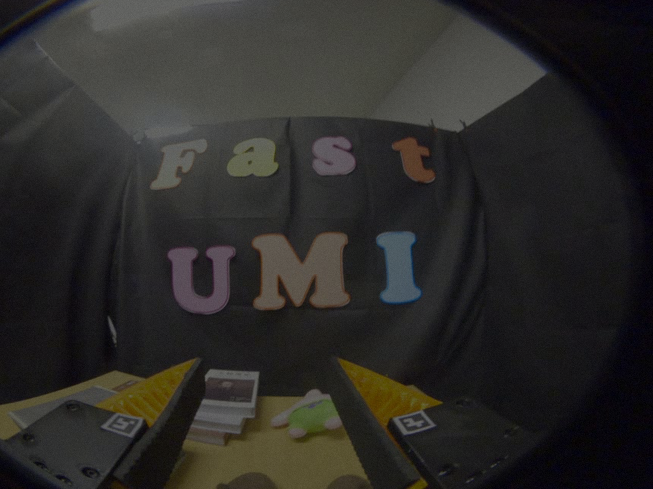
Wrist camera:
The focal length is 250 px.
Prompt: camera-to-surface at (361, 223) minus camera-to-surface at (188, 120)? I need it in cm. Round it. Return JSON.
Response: {"estimate_cm": -47}

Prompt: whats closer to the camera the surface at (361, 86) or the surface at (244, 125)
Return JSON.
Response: {"estimate": "surface at (244, 125)"}

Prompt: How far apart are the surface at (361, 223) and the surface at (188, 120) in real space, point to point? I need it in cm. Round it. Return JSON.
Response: {"estimate_cm": 161}

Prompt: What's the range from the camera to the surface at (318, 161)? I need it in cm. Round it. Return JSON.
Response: {"estimate_cm": 110}

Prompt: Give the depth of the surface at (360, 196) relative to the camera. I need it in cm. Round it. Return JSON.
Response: {"estimate_cm": 106}

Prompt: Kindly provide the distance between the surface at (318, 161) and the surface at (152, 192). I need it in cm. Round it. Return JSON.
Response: {"estimate_cm": 84}

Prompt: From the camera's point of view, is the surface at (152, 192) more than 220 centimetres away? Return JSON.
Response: {"estimate": false}

